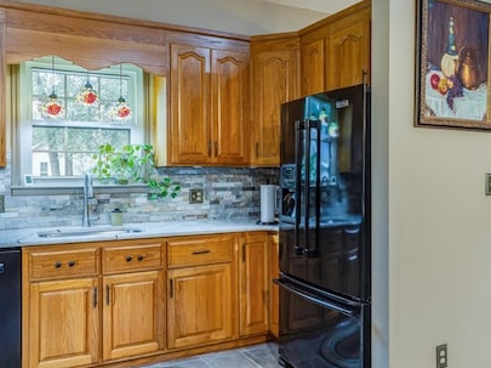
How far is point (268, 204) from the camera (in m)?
3.646
